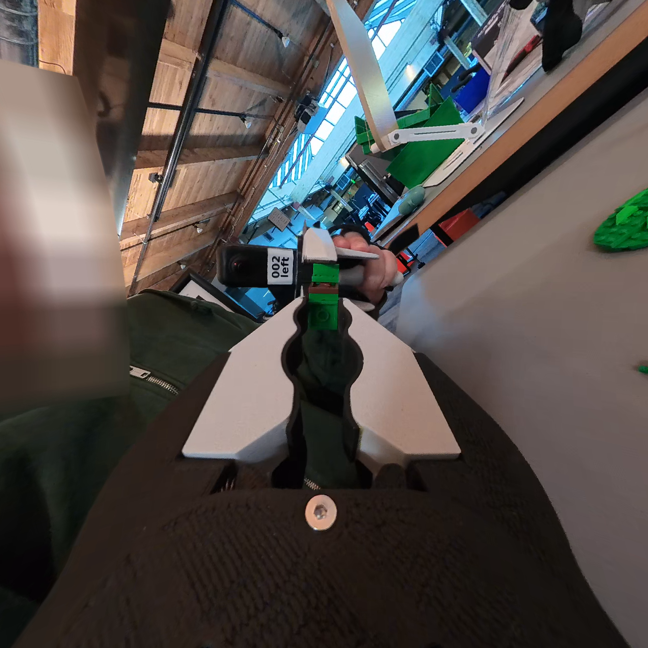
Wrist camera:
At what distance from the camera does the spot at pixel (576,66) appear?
Estimated at 330 millimetres.
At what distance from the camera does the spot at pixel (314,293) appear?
Estimated at 146 millimetres.
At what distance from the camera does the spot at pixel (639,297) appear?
Estimated at 162 millimetres.
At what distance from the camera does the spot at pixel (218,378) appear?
Estimated at 84 millimetres.
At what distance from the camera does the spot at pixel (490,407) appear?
Estimated at 191 millimetres.
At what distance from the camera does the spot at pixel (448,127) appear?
Estimated at 487 millimetres.
